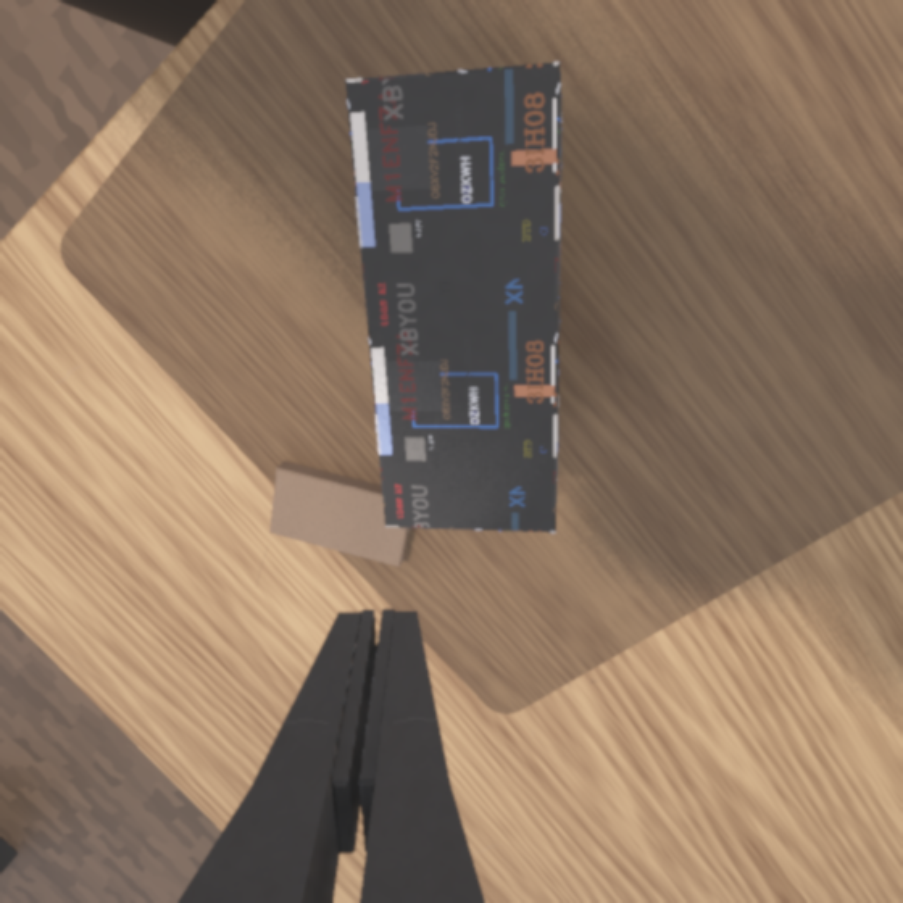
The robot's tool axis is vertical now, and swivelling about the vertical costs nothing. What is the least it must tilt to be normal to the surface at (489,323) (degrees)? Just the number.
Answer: 0
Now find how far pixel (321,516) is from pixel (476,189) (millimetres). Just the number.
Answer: 189
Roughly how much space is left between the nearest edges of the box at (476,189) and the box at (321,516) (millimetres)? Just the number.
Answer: 35
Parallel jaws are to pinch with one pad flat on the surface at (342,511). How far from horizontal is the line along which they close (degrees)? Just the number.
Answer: 90
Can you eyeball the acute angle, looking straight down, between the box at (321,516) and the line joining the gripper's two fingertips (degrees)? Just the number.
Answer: 12
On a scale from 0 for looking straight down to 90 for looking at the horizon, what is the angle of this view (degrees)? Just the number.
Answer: 23
